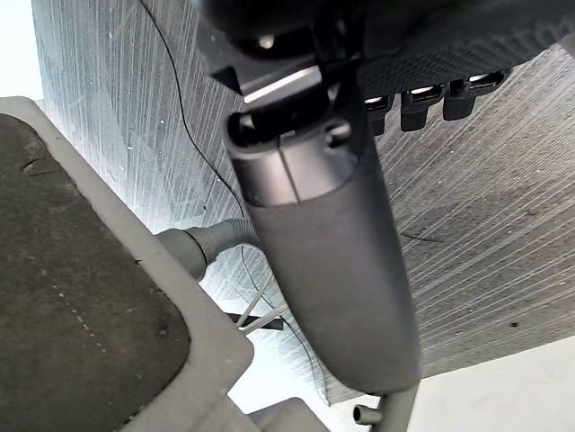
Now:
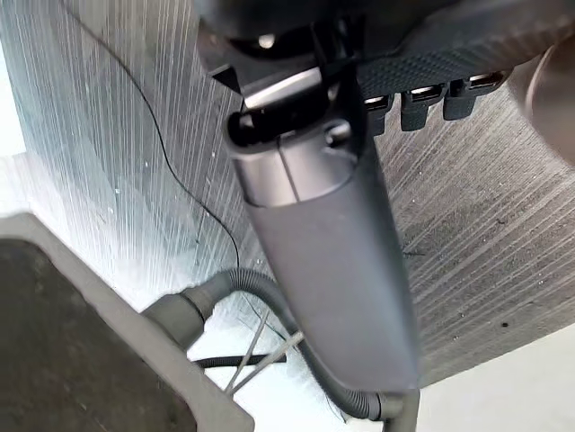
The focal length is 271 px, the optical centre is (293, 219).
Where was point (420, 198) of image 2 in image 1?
[447, 180]
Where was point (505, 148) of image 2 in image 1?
[548, 131]
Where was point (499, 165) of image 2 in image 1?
[539, 149]
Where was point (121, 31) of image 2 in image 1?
out of view
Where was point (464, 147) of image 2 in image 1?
[505, 126]
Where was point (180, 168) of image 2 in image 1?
[195, 129]
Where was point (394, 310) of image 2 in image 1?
on the gripper
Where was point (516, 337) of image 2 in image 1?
[523, 338]
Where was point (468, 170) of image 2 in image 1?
[505, 153]
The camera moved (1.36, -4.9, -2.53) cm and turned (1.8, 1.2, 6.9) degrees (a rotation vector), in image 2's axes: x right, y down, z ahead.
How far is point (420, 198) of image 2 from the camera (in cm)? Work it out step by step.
Match in image 1: (447, 180)
Lens distortion: small
Without the rotation = (447, 180) rotated by (-1.8, -1.2, -6.9) degrees = (434, 171)
Disparity in y = 171 - 198 = -27 px
Pixels from centre = 171 - 219 = -48 px
Depth = (focal length × move down - pixels from centre × move ahead) / disparity = (271 × (-4.9) - (-48) × (-2.53)) / (-27) = (-1327.9 - 121.44) / (-27) = -1449.34 / (-27) = 53.7 cm
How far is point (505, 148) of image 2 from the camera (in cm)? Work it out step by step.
Match in image 1: (548, 131)
Lens distortion: small
Without the rotation = (548, 131) rotated by (-1.8, -1.2, -6.9) degrees = (523, 113)
Disparity in y = 113 - 148 = -35 px
Pixels from centre = 113 - 219 = -106 px
Depth = (focal length × move down - pixels from centre × move ahead) / disparity = (271 × (-4.9) - (-106) × (-2.53)) / (-35) = (-1327.9 - 268.18) / (-35) = -1596.08 / (-35) = 45.6 cm
